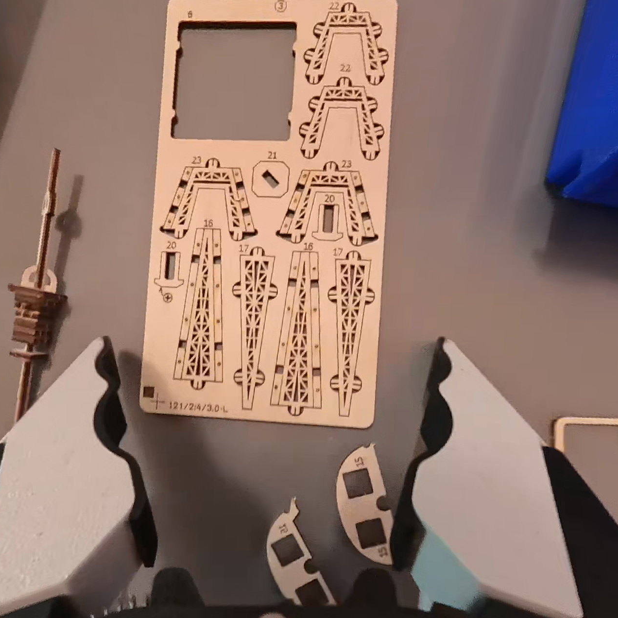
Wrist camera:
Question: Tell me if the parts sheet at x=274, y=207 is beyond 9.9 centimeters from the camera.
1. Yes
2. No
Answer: 1

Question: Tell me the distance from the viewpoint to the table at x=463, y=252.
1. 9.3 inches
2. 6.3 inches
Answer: 2

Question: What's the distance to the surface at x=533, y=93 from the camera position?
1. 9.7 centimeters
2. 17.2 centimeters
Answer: 2

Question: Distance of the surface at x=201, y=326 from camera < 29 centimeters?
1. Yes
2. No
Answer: 1

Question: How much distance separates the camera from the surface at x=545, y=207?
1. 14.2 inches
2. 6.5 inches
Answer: 2

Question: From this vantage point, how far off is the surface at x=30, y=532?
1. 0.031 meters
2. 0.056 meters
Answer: 2

